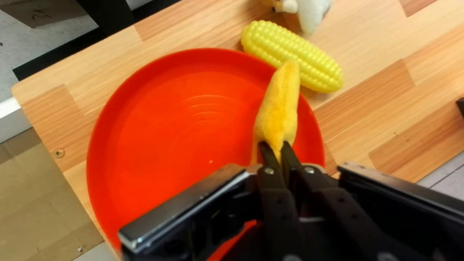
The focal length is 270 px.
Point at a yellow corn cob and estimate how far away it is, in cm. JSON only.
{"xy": [290, 54], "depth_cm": 19.9}
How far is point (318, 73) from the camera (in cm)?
20.3
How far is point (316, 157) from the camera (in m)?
0.216
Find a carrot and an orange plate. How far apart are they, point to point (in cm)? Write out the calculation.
Carrot: pixel (278, 105), depth ≈ 17.0 cm
Orange plate: pixel (170, 120), depth ≈ 21.2 cm
Offset in the image plane ≈ 7.9 cm
Depth offset = 21.2 - 17.0 = 4.2 cm
Straight-line distance = √(offset in the image plane² + depth offset²) = √(7.9² + 4.2²) = 8.9 cm
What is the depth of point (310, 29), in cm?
20.9
